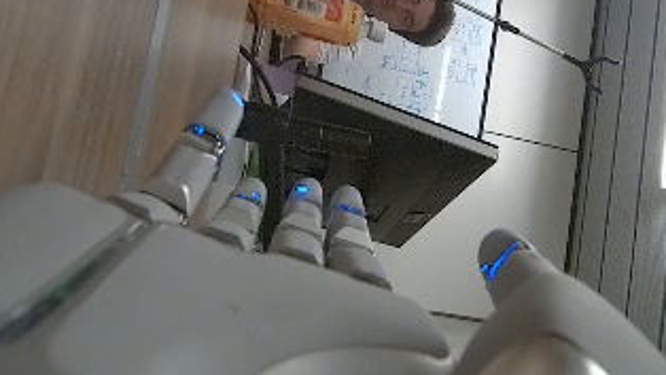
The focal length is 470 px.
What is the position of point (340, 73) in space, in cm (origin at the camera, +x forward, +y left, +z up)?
(203.5, -4.4, 46.8)

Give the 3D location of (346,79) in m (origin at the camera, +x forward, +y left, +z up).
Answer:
(2.037, -0.071, 0.443)

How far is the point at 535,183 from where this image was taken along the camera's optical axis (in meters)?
2.372

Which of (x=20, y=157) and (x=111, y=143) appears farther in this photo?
(x=111, y=143)

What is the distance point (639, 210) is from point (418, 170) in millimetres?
1552

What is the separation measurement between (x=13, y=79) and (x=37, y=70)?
0.038 feet

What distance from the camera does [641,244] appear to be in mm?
1870

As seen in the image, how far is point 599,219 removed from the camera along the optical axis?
216.2 centimetres

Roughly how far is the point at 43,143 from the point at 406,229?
3.311 feet

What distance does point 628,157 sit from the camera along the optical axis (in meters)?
2.002

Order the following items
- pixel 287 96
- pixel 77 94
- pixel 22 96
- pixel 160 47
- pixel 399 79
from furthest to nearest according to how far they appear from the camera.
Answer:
pixel 399 79 > pixel 287 96 > pixel 160 47 > pixel 77 94 > pixel 22 96

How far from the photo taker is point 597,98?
2289 millimetres

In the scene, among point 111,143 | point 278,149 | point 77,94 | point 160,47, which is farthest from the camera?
point 278,149

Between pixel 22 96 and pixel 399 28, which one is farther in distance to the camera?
pixel 399 28

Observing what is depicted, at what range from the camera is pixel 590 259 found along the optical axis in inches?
86.17

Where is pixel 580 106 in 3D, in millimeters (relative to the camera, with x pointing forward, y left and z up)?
(2377, -1348, 403)

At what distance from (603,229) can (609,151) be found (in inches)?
13.90

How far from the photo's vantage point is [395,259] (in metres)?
2.352

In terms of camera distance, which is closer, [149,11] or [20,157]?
[20,157]

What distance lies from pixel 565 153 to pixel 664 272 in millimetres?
805

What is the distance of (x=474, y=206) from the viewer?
93.07 inches

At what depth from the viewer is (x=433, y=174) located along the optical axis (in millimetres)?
885

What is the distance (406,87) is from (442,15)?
722 millimetres
